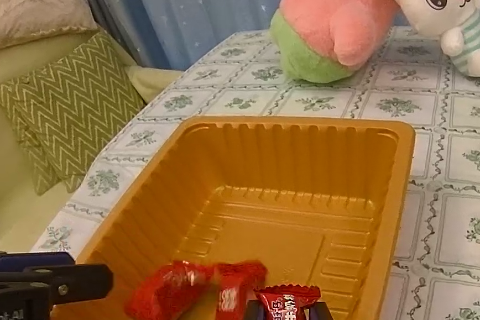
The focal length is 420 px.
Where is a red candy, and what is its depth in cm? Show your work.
Position in the image: (175, 288)
Edge pixels: (153, 273), (188, 308)
Size in pixels = √((188 − 153)² + (308 − 273)²) = 49 px
Real size ≈ 3.6 cm
Distance from the camera = focal length × real size / size in pixels = 420 × 3.6 / 49 = 30.9 cm
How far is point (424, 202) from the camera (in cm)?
33.9
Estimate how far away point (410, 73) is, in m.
0.511
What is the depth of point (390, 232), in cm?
24.1
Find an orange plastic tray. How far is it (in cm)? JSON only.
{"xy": [307, 198], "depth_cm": 37.2}
